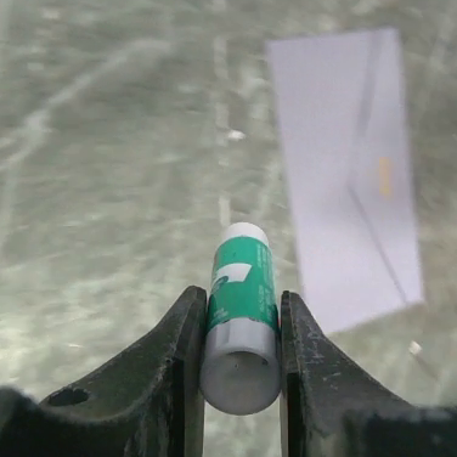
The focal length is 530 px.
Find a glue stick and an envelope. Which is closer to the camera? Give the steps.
Glue stick: at (241, 362), depth ≈ 11.8 cm
Envelope: at (338, 83), depth ≈ 37.8 cm
Compare the depths: 11.8 < 37.8
Answer: glue stick
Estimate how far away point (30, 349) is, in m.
0.313
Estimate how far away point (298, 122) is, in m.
0.369
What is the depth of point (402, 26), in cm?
39.8
